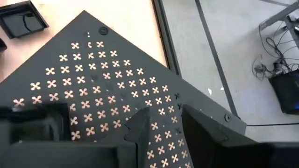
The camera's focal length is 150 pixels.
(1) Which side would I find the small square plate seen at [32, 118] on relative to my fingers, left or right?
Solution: left
